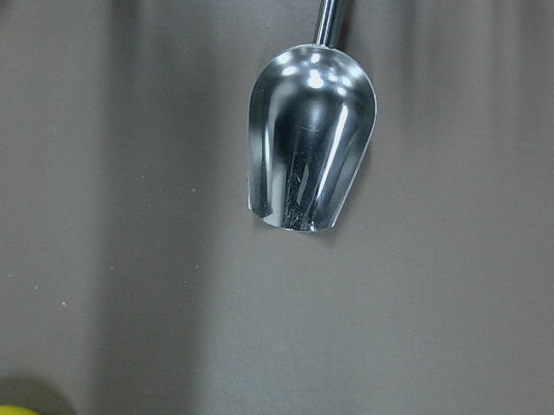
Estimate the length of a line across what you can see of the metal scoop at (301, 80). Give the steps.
True span: about 8.6 cm
Edge pixels: (257, 79), (371, 84)
Span in the image = sqrt((371 - 257)^2 + (84 - 79)^2) = 114 px
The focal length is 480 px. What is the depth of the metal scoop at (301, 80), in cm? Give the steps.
Distance = focal length * true span / span in the image = 480 * 8.6 / 114 = 36.2 cm
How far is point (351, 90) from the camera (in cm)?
36.4
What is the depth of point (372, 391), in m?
0.403
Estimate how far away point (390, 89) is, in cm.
40.4
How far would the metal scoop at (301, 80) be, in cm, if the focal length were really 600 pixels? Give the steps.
Distance = focal length * true span / span in the image = 600 * 8.6 / 114 = 45.3 cm
